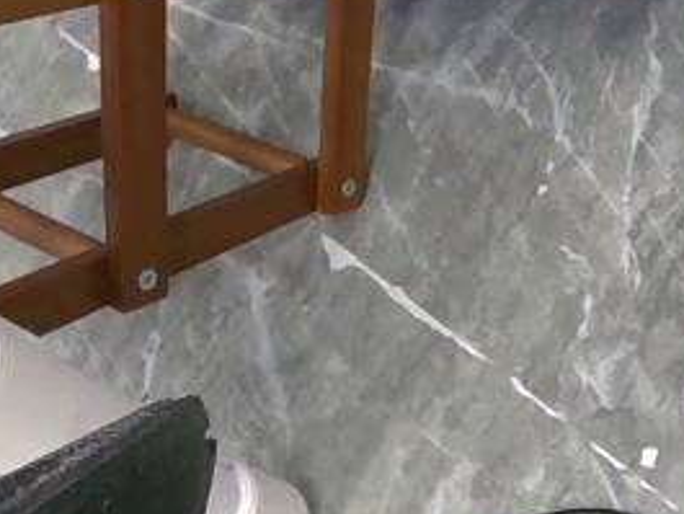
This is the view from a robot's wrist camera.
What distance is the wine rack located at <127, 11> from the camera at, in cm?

36.6 cm

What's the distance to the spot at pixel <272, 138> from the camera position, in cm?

52.5 cm

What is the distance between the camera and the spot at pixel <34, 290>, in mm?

389 mm

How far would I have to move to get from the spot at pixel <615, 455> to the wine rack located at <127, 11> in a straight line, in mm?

219 mm

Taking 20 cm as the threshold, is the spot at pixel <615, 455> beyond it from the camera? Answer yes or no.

Yes

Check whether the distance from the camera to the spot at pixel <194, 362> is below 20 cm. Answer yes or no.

No

